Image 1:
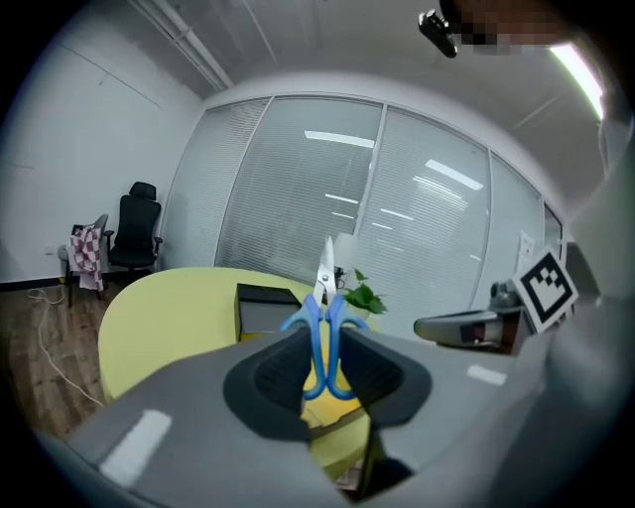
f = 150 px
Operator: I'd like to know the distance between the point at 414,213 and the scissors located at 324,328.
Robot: 0.945 meters
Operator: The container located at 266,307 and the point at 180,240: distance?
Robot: 1.557 meters
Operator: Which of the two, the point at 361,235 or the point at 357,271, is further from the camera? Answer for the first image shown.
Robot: the point at 361,235
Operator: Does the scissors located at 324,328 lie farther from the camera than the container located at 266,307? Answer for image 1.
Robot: yes
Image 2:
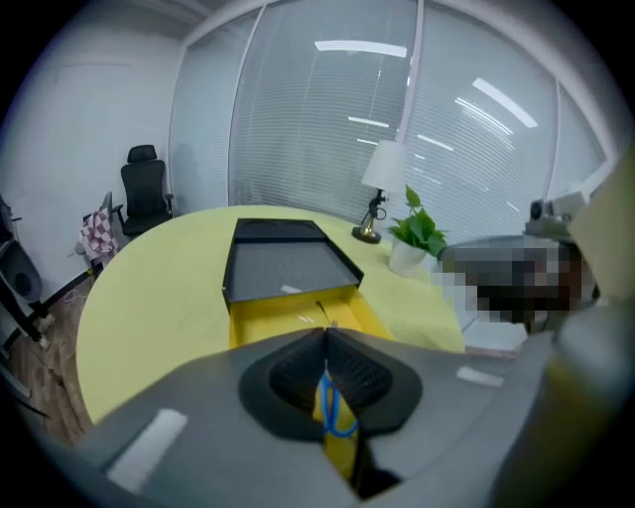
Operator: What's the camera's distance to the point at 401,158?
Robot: 0.423 meters
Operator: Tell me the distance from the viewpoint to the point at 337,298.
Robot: 0.266 meters
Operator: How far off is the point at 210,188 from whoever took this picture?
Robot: 1.031 meters
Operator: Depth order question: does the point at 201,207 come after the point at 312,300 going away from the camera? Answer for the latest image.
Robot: yes
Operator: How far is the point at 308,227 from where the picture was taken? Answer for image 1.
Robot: 1.041 meters
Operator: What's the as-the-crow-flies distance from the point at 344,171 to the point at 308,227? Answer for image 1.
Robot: 0.493 meters
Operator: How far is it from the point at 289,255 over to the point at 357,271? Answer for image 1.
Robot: 0.591 meters
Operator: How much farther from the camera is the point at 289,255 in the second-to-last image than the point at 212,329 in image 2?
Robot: 0.889 meters
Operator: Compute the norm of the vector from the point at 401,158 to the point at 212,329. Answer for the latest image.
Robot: 0.662 meters
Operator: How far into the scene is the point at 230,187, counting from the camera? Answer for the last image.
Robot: 0.981 meters
